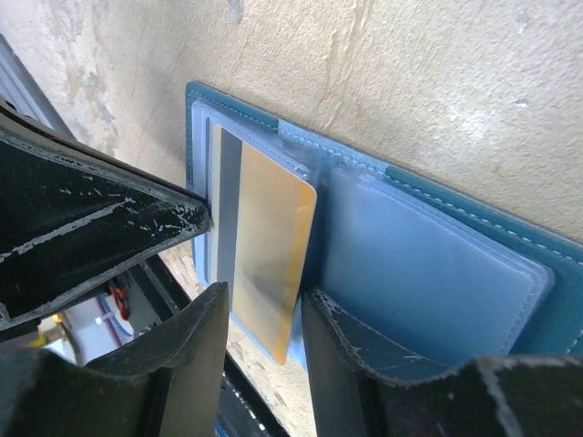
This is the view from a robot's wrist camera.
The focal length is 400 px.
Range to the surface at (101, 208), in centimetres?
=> 13.7 centimetres
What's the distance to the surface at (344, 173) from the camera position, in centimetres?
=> 12.0 centimetres
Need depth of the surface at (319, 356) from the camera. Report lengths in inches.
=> 3.5 inches
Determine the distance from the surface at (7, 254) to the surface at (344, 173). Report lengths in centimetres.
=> 10.9 centimetres
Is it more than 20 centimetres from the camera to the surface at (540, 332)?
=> nope
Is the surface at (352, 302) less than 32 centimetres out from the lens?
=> yep
